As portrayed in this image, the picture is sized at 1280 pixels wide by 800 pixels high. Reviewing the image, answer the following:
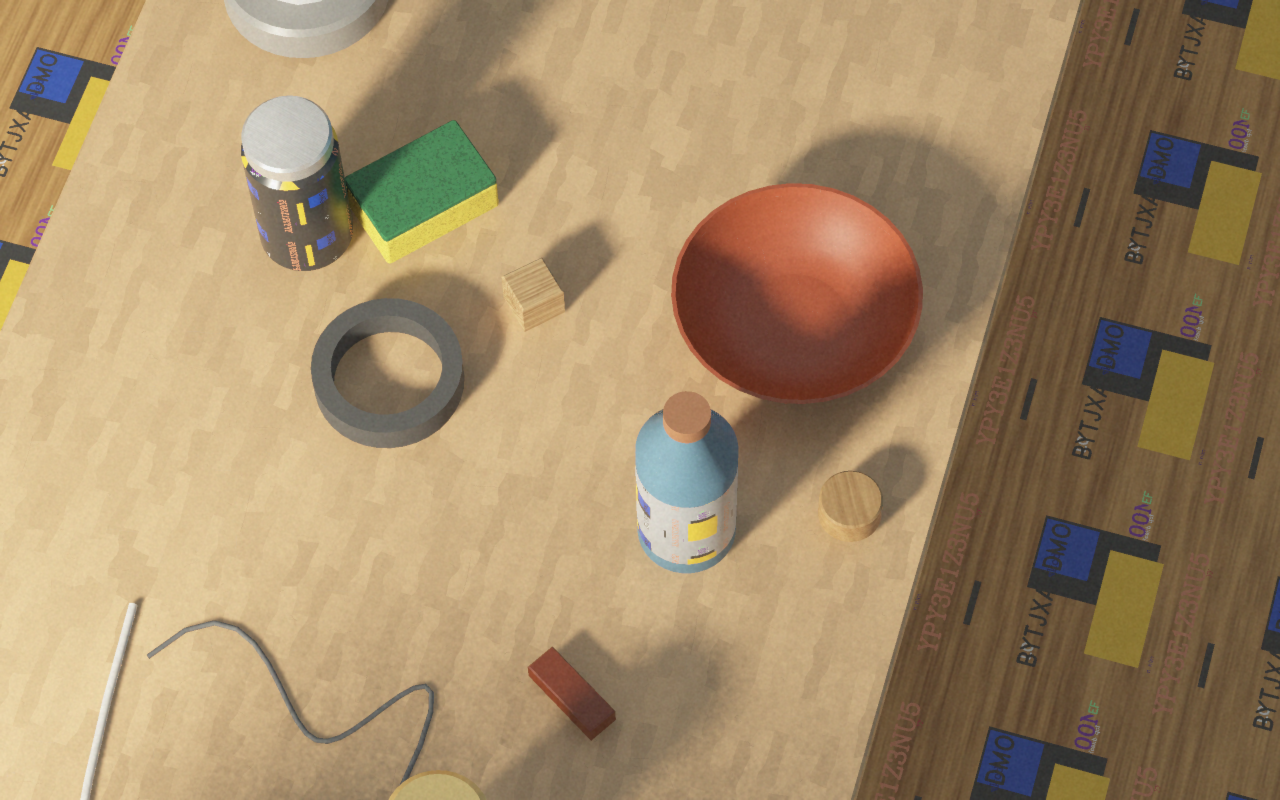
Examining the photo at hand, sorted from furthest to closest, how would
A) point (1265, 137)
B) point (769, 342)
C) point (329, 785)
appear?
point (1265, 137) > point (769, 342) > point (329, 785)

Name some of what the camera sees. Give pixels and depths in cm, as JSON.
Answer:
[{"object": "sponge", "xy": [422, 191], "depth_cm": 228.9}]

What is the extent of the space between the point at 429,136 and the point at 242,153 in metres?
0.156

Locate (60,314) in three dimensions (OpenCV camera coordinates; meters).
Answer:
(-0.402, -0.059, 2.291)

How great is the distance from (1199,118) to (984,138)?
0.772 metres

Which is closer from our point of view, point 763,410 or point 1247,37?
point 763,410

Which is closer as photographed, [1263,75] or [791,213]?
[791,213]

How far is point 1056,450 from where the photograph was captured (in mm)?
2911

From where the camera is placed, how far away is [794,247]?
7.534 feet

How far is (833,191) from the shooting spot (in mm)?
2276

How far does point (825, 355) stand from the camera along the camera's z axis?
7.430ft

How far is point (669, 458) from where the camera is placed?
207.7 centimetres

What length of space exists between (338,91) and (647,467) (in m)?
0.444

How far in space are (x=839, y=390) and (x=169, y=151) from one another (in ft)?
1.689

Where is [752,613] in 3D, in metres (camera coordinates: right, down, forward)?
(0.074, 0.141, 2.182)

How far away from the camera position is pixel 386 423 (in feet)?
7.291

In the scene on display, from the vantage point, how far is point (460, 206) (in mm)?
2294

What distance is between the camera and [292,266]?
229.3cm
